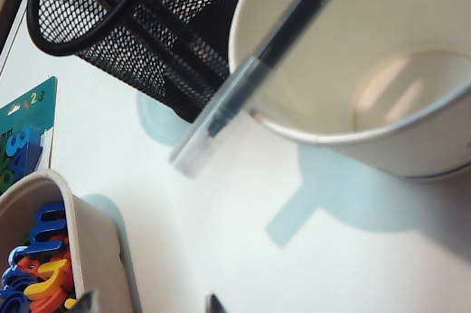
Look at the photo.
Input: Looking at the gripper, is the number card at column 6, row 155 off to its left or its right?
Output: Left
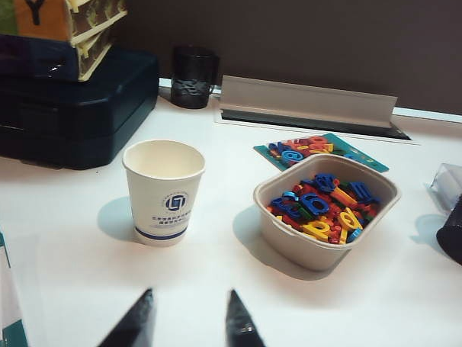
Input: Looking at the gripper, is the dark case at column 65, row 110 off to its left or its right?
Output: Left
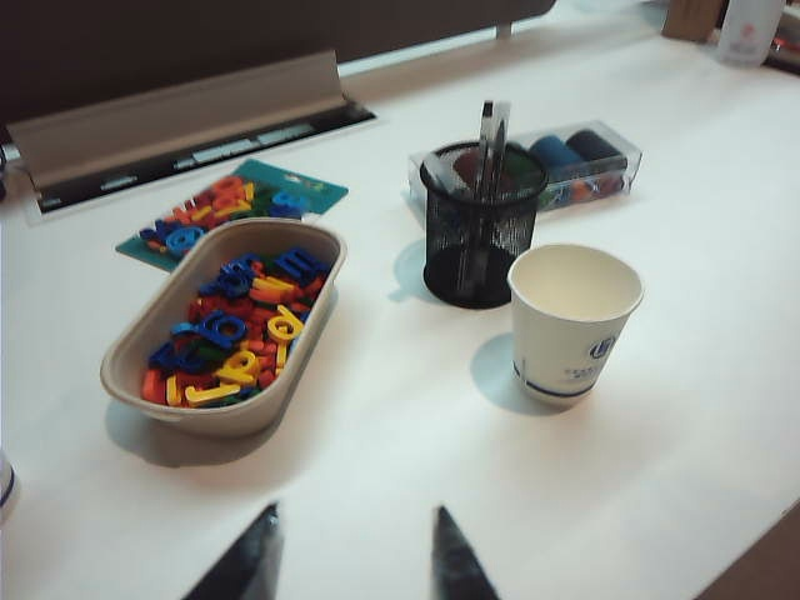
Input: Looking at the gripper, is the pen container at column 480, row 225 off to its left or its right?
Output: Right
